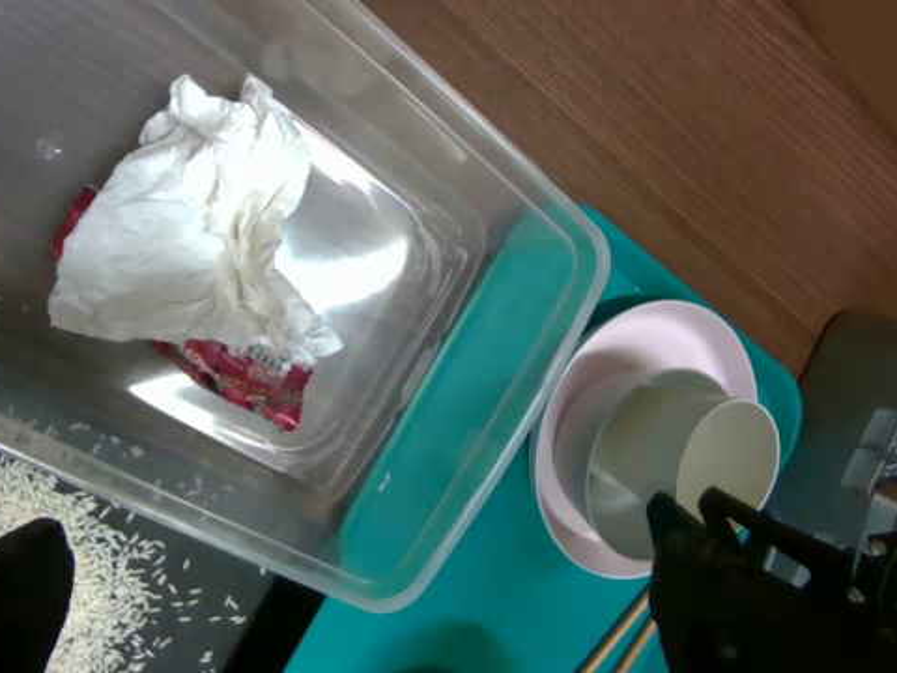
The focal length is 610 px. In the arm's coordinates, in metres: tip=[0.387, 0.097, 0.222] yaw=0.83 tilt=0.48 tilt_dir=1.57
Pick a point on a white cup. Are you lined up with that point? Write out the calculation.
White cup: pixel (688, 440)
Where the gripper would land: (211, 357)
Offset right in the picture: about 0.227 m
Offset up in the picture: about -0.046 m
Picture right, in the arm's axes = (cos(yaw), sin(yaw)) = (cos(0.83), sin(0.83)) = (0.675, 0.738)
Picture up, in the arm's axes = (-sin(yaw), cos(yaw)) = (-0.738, 0.675)
Move = offset right * picture right + offset up * picture up = 0.227 * (0.675, 0.738) + (-0.046) * (-0.738, 0.675) = (0.187, 0.136) m
Target = tip + move = (0.387, 0.097) + (0.187, 0.136) = (0.574, 0.233) m
Distance to move = sqrt(0.187^2 + 0.136^2) = 0.231 m
Lined up (within 0.02 m)? 0.231 >= 0.02, so no
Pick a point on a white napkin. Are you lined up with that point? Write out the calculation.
White napkin: pixel (169, 277)
Where the gripper would land: (211, 357)
Offset right in the picture: about -0.017 m
Offset up in the picture: about 0.035 m
Picture right, in the arm's axes = (cos(yaw), sin(yaw)) = (cos(0.83), sin(0.83)) = (0.675, 0.738)
Picture up, in the arm's axes = (-sin(yaw), cos(yaw)) = (-0.738, 0.675)
Move = offset right * picture right + offset up * picture up = -0.017 * (0.675, 0.738) + 0.035 * (-0.738, 0.675) = (-0.037, 0.011) m
Target = tip + move = (0.387, 0.097) + (-0.037, 0.011) = (0.350, 0.108) m
Distance to move = sqrt((-0.037)^2 + 0.011^2) = 0.039 m
Lined up (within 0.02 m)? 0.039 >= 0.02, so no
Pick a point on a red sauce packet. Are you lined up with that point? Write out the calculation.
Red sauce packet: pixel (256, 382)
Where the gripper would land: (211, 357)
Offset right in the picture: about 0.020 m
Offset up in the picture: about -0.013 m
Picture right, in the arm's axes = (cos(yaw), sin(yaw)) = (cos(0.83), sin(0.83)) = (0.675, 0.738)
Picture up, in the arm's axes = (-sin(yaw), cos(yaw)) = (-0.738, 0.675)
Move = offset right * picture right + offset up * picture up = 0.020 * (0.675, 0.738) + (-0.013) * (-0.738, 0.675) = (0.023, 0.006) m
Target = tip + move = (0.387, 0.097) + (0.023, 0.006) = (0.410, 0.103) m
Distance to move = sqrt(0.023^2 + 0.006^2) = 0.024 m
Lined up (within 0.02 m)? 0.024 >= 0.02, so no
